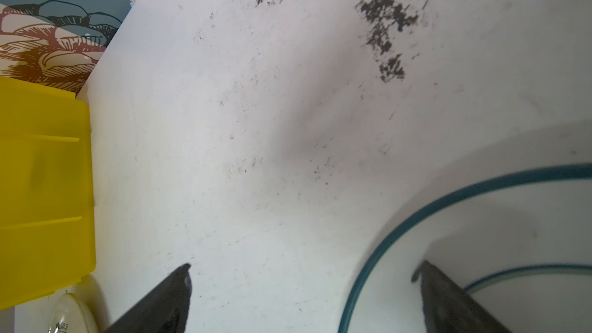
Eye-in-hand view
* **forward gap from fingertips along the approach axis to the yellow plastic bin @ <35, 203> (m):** 0.139
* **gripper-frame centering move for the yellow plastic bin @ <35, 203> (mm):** left by 291, down by 78
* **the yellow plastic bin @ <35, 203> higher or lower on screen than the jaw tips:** higher
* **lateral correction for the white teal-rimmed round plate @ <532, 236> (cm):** right by 8.3
